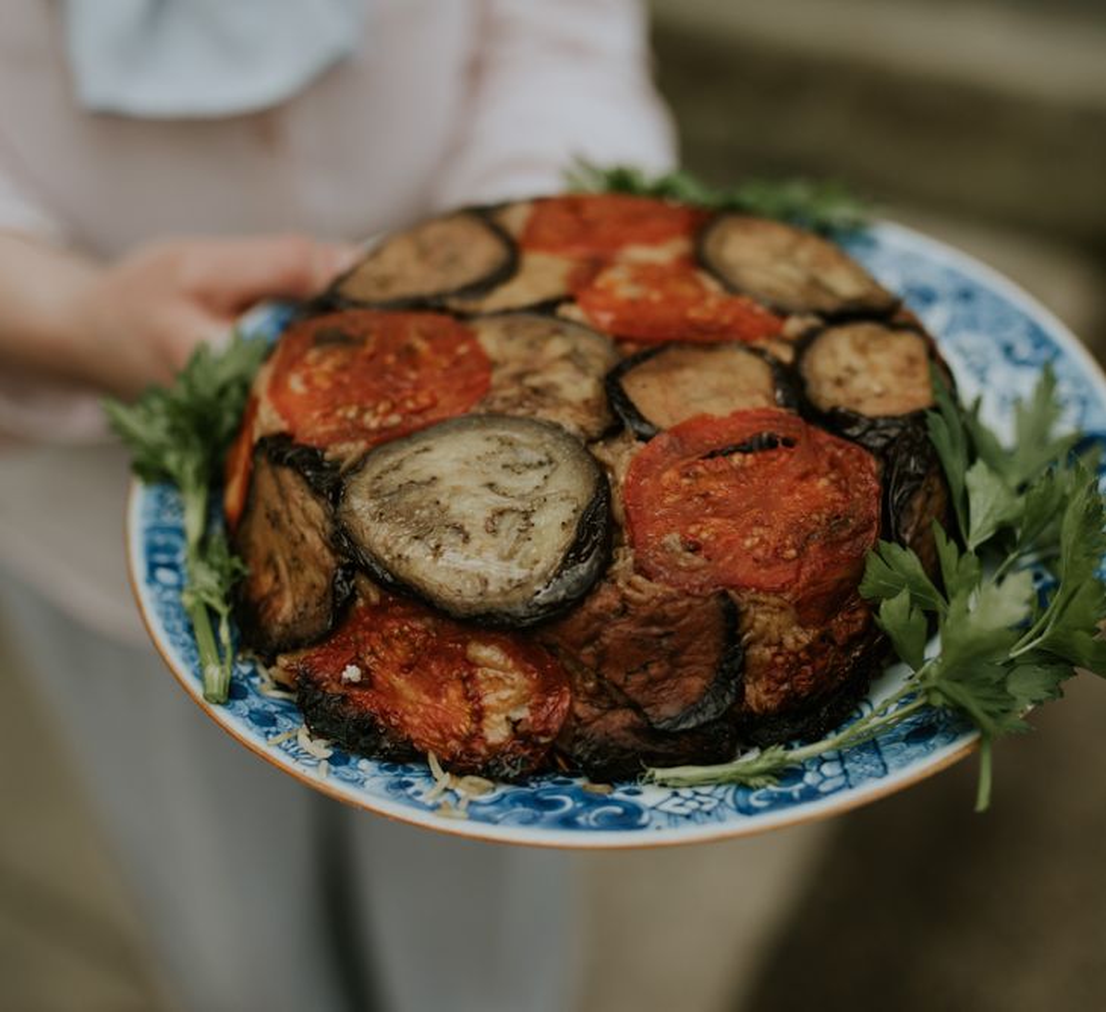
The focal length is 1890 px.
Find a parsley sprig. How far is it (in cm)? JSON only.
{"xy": [194, 468], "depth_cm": 59.7}
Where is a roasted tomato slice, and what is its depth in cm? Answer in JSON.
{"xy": [433, 689], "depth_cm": 53.2}
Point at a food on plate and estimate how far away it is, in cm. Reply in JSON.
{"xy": [583, 486], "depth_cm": 52.4}
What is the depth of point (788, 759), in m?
0.52
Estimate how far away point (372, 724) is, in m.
0.53
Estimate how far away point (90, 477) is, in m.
0.77
